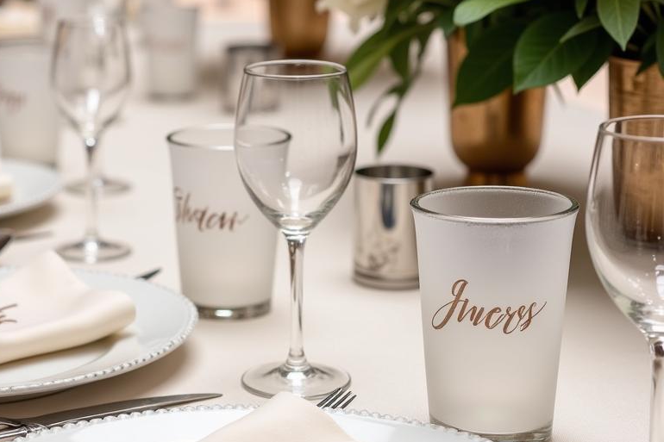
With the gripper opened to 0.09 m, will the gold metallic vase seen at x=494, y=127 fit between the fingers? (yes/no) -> Yes.
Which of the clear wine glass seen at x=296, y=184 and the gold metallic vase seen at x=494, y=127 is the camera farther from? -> Between the clear wine glass seen at x=296, y=184 and the gold metallic vase seen at x=494, y=127, the object deeper in the scene is the gold metallic vase.
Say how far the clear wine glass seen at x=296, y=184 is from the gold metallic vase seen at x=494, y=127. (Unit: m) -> A straight line from the clear wine glass seen at x=296, y=184 to the gold metallic vase seen at x=494, y=127 would be 0.45 m long.
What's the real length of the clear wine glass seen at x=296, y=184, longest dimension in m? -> Measured along its longest side, the clear wine glass seen at x=296, y=184 is about 0.18 m.
